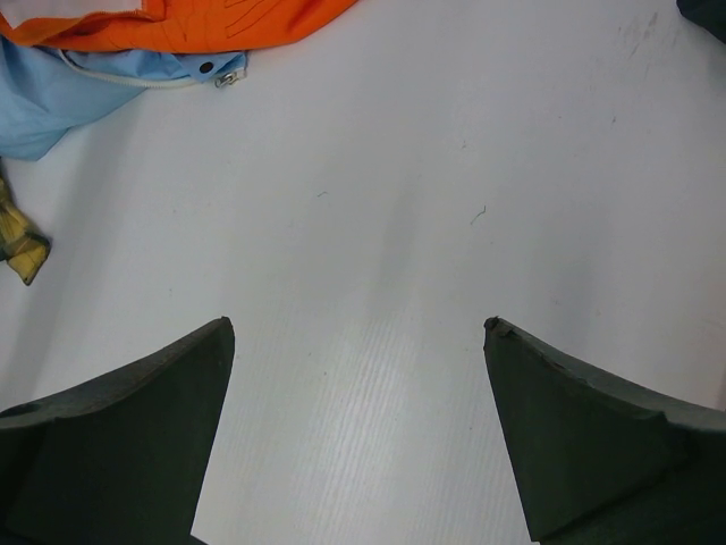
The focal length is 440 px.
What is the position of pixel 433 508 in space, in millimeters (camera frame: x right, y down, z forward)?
(49, 160, 301)

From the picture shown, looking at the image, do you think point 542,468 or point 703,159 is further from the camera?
point 703,159

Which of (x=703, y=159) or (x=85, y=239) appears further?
(x=85, y=239)

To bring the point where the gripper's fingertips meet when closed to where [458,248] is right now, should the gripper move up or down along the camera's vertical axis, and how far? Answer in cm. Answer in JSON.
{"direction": "up", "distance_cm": 3.6}

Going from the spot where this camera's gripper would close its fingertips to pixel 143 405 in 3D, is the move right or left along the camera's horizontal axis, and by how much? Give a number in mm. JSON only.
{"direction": "left", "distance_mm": 43}

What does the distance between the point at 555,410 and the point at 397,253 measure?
10.12 inches

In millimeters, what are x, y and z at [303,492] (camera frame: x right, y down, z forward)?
(-46, 167, 337)

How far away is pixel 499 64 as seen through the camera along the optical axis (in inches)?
13.76

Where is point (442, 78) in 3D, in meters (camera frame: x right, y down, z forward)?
(0.066, -0.161, 0.365)

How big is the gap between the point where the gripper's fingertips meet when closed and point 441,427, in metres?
0.19

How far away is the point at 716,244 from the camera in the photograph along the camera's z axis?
272mm

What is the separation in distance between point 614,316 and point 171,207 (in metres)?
0.40

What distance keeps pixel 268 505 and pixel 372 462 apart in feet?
0.31

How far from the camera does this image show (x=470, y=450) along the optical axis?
11.81 inches

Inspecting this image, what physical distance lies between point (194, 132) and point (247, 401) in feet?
0.92

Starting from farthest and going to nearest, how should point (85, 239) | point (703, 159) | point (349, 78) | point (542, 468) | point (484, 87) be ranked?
point (85, 239)
point (349, 78)
point (484, 87)
point (703, 159)
point (542, 468)

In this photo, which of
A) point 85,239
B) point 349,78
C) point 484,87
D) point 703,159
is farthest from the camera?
point 85,239

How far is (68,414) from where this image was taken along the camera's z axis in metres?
0.07

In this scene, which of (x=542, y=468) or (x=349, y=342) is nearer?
(x=542, y=468)

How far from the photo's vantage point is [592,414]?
0.262ft

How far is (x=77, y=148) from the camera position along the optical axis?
1.722ft

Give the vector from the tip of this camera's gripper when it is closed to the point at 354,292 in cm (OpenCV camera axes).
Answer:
(-0.5, -0.2, 20.6)

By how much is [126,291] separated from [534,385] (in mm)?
442

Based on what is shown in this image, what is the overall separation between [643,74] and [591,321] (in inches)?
7.06

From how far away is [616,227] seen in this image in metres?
0.29

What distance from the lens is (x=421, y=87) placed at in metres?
0.37

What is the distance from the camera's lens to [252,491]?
1.159 feet
